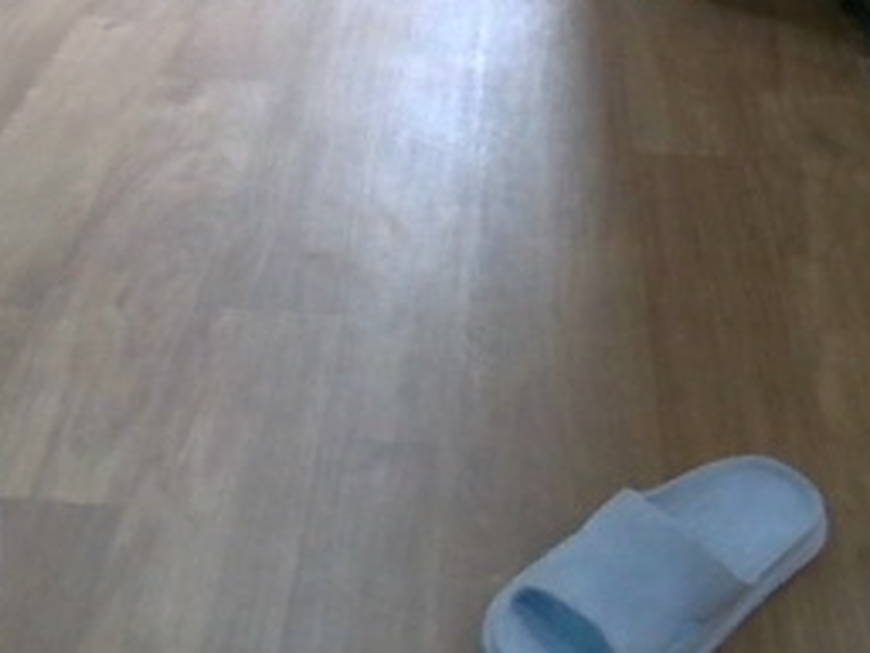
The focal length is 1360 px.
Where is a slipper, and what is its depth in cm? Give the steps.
Location: (596, 634)
Endpoints: (592, 514), (712, 648)
Size in the image = √((712 − 592)² + (648 − 514)²) = 180 px
Actual size ≈ 9.7 cm
Distance = focal length × actual size ÷ size in the image = 1360 × 9.7 ÷ 180 = 73.3 cm
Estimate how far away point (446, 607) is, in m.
0.729
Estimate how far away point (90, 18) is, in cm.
139.8
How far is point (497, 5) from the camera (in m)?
1.441
